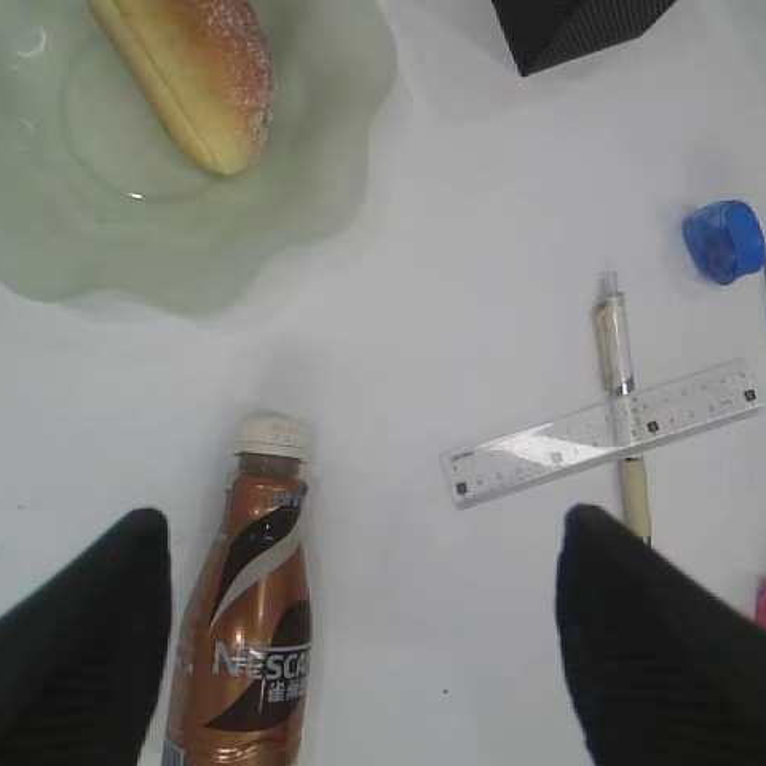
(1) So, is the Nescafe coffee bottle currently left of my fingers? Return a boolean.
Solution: True
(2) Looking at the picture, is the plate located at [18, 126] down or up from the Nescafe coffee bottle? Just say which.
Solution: up
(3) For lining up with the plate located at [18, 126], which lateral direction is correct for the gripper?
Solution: left
